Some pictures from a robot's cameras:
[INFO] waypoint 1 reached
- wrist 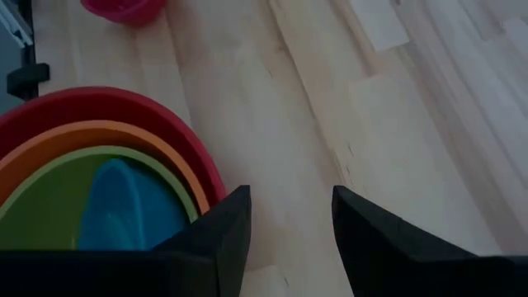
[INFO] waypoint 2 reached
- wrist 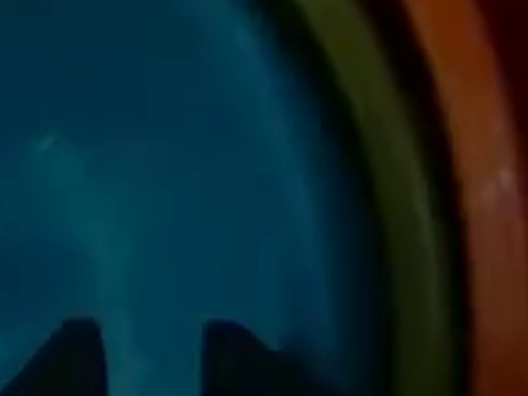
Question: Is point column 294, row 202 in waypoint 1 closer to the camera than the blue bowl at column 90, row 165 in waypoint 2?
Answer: no

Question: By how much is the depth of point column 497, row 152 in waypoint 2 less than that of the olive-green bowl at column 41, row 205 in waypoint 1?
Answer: 5.4 inches

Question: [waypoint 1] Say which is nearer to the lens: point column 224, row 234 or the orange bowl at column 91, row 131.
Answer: point column 224, row 234

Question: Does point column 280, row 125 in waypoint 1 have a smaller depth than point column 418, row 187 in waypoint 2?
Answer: no

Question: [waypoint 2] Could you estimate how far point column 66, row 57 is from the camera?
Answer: 6.1 inches

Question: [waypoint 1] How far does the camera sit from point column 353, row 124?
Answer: 11.5 inches

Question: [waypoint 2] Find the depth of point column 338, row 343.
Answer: 4.4 inches

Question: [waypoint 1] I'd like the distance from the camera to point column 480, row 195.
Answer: 10.1 inches

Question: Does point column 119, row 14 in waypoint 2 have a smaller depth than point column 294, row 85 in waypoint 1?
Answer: yes

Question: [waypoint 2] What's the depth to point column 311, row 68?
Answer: 4.8 inches

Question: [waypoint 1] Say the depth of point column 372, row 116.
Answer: 11.5 inches

